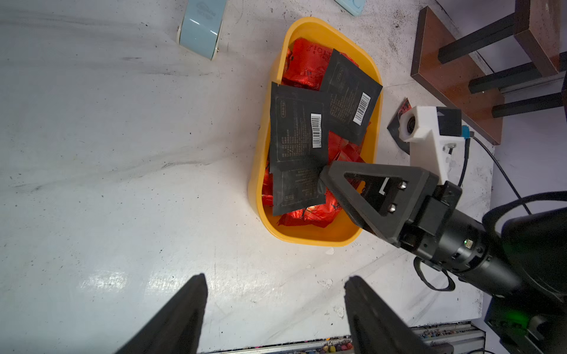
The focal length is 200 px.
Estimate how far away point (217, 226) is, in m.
0.242
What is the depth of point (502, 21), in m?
0.358
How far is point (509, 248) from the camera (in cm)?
16.7
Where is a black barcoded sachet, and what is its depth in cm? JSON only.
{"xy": [353, 89], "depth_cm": 24.6}
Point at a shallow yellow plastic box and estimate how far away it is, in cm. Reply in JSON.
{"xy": [341, 237], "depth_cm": 25.2}
